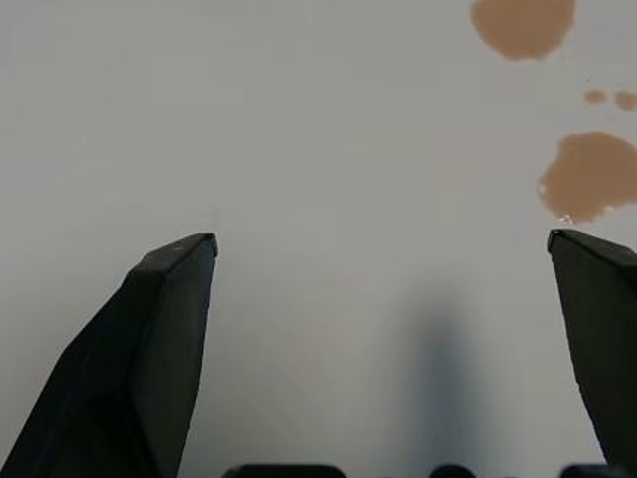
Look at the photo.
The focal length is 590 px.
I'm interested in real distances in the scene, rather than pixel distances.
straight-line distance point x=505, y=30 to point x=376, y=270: 0.127 m
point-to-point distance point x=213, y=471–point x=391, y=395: 0.050 m
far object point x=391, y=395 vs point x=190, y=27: point x=190, y=27
